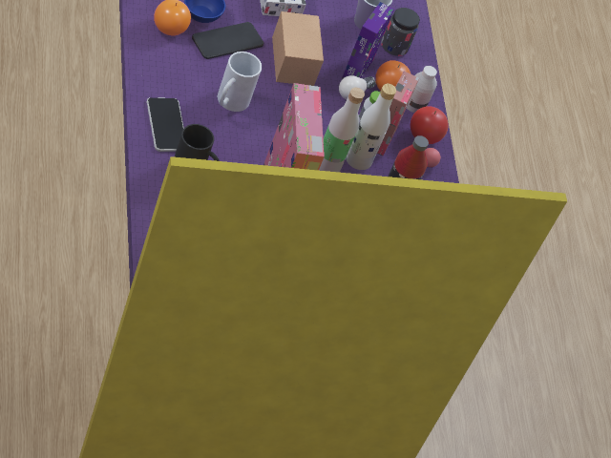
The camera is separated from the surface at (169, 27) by 389 cm.
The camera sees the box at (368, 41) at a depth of 388 cm.
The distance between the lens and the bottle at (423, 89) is 392 cm.
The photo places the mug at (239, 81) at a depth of 377 cm.
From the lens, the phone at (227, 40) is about 396 cm away.
